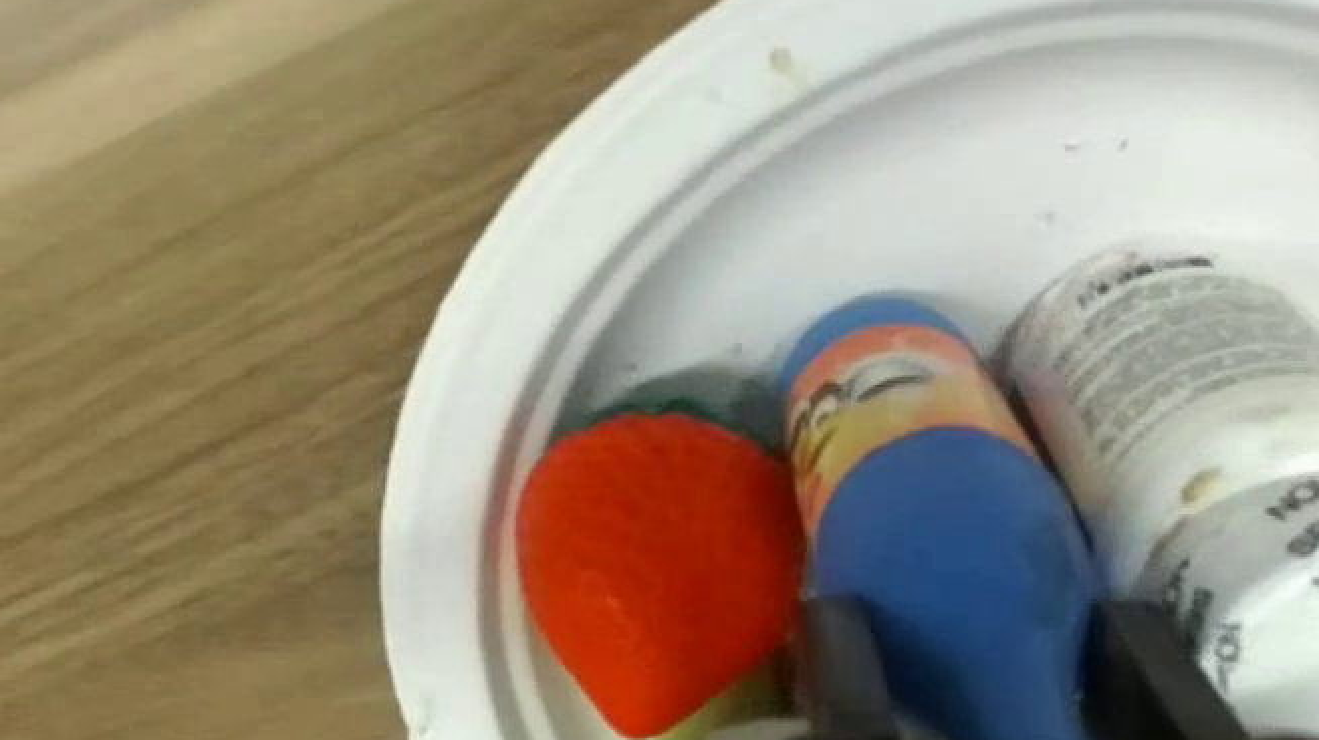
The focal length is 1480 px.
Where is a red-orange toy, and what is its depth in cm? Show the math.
Pixel: (660, 511)
Endpoints: (582, 429), (745, 674)
Size in pixels = sqrt((745 - 582)**2 + (674 - 429)**2) = 294 px
True size ~ 4.1 cm
Depth = focal length * true size / size in pixels = 1480 * 4.1 / 294 = 20.6 cm
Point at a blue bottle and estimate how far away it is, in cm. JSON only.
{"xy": [938, 515], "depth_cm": 17.0}
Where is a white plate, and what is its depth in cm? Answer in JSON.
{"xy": [1261, 61], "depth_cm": 20.2}
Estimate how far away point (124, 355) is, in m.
0.227
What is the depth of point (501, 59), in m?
0.209
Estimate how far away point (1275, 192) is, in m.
0.219
